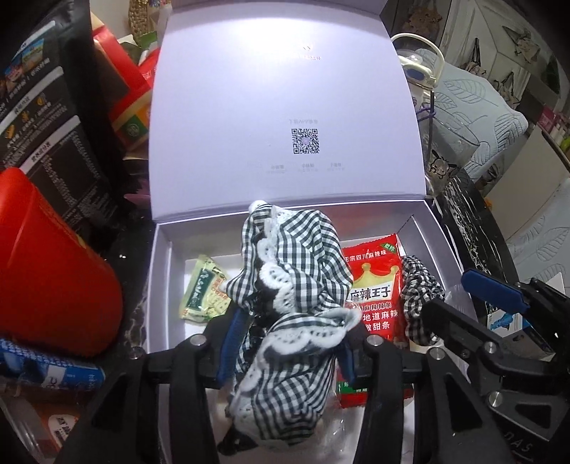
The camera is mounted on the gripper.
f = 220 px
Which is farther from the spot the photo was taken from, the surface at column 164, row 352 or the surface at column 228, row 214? the surface at column 228, row 214
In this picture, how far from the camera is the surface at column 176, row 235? 146 mm
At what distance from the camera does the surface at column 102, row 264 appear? 139 mm
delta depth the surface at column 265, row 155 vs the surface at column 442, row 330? 52 mm
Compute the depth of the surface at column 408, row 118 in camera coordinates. 148 mm
